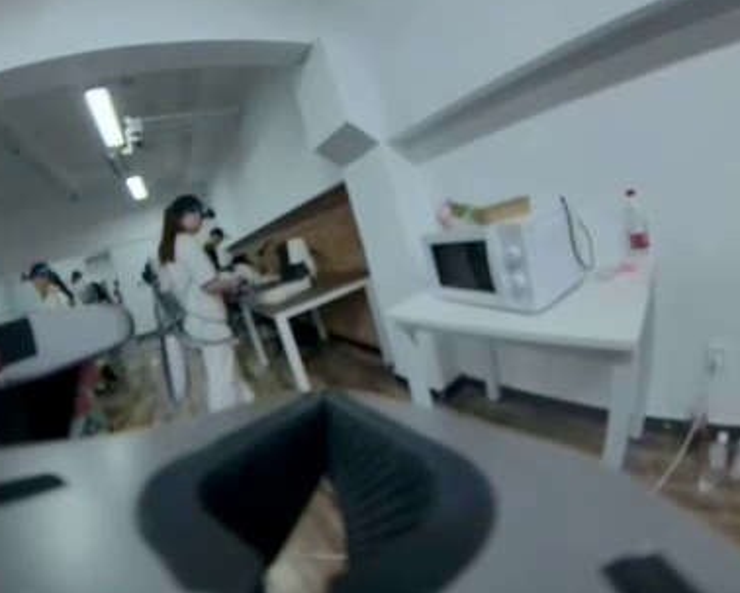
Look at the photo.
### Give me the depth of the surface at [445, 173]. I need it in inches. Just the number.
54.1

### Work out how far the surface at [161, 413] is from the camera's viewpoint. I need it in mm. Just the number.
2224

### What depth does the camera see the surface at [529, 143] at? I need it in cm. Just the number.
101.3

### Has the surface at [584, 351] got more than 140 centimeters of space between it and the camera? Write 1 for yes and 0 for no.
0

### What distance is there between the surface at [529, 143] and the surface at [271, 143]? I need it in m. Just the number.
2.342

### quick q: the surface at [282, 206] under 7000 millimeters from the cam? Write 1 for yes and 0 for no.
1

